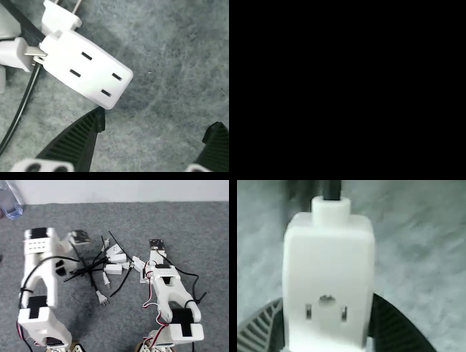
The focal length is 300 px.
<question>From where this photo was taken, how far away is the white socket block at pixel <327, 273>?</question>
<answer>around 102 millimeters</answer>
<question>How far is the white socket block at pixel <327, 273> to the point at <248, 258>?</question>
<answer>around 110 millimeters</answer>
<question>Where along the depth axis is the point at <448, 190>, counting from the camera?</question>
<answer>around 183 millimeters</answer>
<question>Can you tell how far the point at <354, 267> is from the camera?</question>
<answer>around 102 millimeters</answer>
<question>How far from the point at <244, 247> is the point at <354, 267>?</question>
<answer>around 115 millimeters</answer>
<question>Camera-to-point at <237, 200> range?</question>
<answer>around 179 millimeters</answer>
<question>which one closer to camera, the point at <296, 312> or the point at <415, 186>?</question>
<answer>the point at <296, 312></answer>
